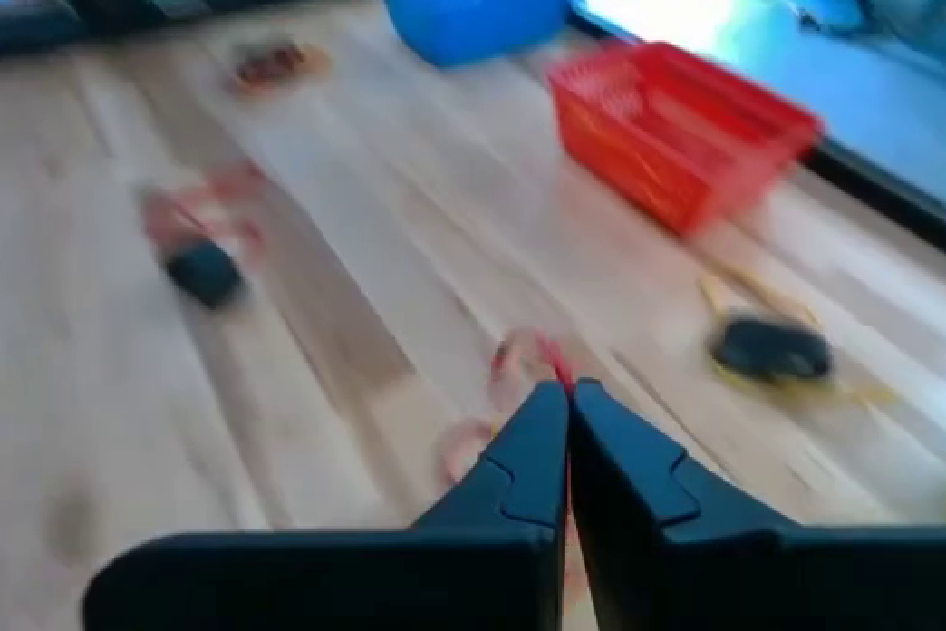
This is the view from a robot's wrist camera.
Before I do anything, I need to know how wide the red basket located at (680, 131) is. (Unit: inches) Just the number. -> 6.1
camera to the blue basket located at (466, 20) distance pls
(Unit: inches) Just the number. -> 18.8
Find the real distance, not the image one, between the red basket located at (680, 131) and the blue basket located at (466, 20). (Unit: inches) Just the number. -> 7.7
